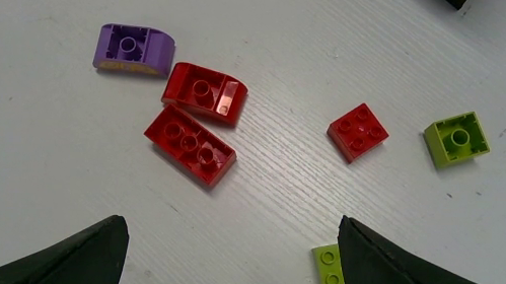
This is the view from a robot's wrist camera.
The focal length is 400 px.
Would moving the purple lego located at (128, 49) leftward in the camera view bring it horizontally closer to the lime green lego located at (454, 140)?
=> No.
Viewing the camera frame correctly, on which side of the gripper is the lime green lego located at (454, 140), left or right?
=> Right.
